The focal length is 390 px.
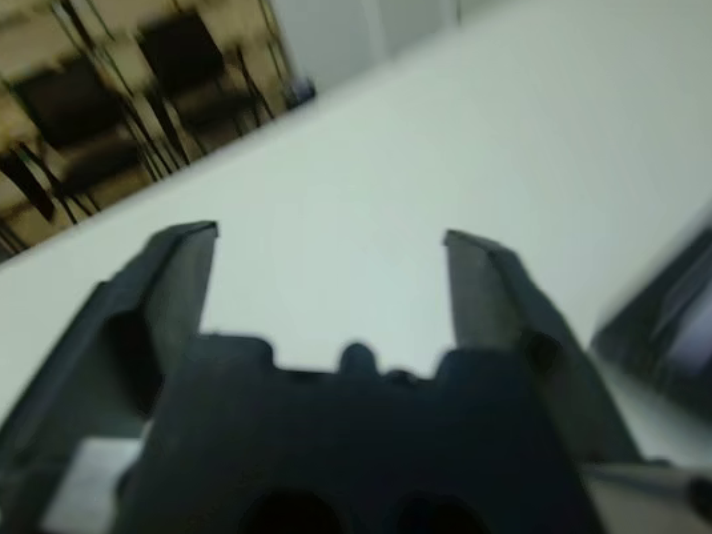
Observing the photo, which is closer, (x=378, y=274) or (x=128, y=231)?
(x=378, y=274)

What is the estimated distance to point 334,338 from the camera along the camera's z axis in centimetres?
25.9

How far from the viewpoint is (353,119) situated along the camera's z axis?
0.561 metres

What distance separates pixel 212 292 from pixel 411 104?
37.8 centimetres

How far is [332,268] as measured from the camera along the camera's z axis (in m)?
0.318

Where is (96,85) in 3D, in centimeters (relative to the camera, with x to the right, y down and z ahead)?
(-145.5, -101.8, 211.2)

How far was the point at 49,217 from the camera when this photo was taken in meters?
2.083

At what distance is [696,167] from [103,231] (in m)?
0.606

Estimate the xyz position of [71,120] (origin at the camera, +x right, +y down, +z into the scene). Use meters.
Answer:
(-1.611, -0.831, 2.119)

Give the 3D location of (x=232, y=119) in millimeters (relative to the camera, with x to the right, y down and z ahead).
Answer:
(-735, -879, 2295)

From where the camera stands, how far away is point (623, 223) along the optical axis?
0.274 meters

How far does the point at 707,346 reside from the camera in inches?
6.91

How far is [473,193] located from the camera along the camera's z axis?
34.7 centimetres

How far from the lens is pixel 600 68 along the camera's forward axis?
1.529ft

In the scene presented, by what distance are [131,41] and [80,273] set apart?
7.978ft

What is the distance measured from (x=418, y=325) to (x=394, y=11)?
2.618m

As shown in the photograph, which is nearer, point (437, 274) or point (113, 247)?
point (437, 274)

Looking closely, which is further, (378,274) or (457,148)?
(457,148)

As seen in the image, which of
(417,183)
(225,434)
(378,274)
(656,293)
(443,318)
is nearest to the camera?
(225,434)

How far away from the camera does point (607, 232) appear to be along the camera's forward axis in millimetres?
271

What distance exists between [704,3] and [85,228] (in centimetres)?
91.4

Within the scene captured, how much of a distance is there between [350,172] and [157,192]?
0.297 m

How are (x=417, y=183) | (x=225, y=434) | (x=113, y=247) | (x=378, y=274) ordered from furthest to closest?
(x=113, y=247) > (x=417, y=183) > (x=378, y=274) > (x=225, y=434)
